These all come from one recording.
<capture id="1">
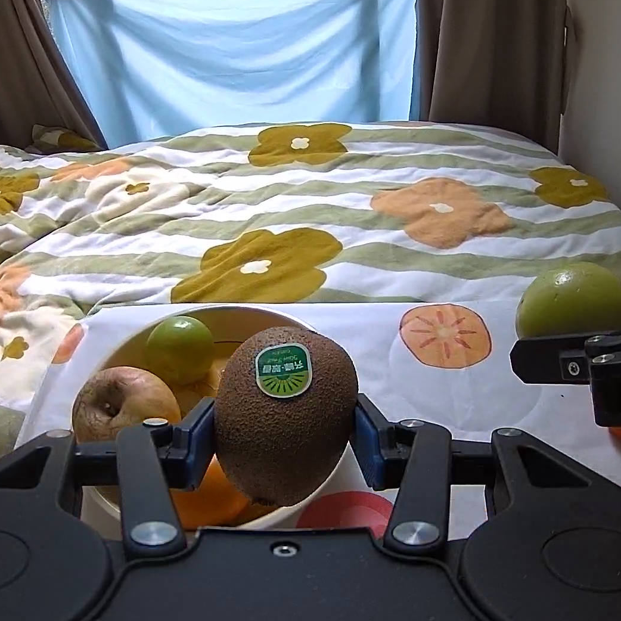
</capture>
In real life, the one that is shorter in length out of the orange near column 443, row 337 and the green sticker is the green sticker.
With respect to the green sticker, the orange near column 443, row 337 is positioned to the right in the frame.
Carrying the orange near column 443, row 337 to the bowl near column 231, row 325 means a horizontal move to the left in the frame.
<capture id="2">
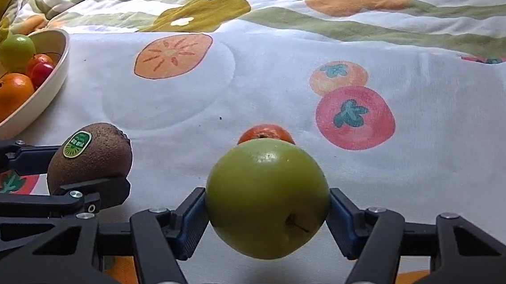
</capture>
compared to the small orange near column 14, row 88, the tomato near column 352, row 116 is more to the right in this shot.
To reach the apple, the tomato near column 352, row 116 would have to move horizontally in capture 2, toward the left.
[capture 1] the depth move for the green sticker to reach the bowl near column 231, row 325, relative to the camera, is farther
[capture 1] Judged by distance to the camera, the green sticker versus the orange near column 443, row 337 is closer.
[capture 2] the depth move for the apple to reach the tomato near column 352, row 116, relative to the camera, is farther
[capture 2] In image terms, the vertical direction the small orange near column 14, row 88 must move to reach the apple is down.
